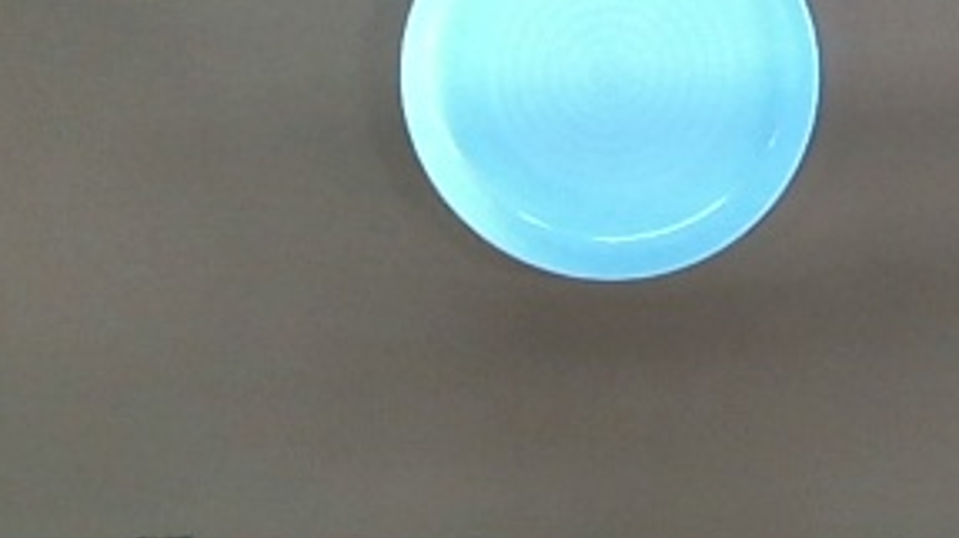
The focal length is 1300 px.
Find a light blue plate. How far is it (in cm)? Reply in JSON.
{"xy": [613, 38], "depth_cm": 58.6}
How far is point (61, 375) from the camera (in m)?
0.612
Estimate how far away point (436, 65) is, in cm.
58.2
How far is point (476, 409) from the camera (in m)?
0.620
